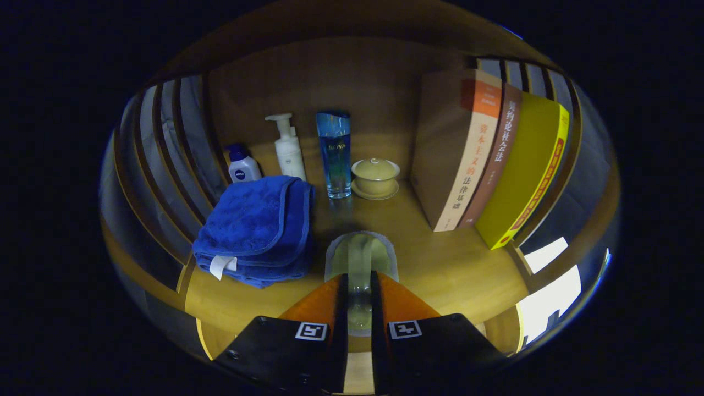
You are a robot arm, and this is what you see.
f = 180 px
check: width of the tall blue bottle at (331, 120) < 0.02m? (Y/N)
N

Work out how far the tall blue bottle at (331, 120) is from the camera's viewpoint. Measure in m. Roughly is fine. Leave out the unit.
0.23

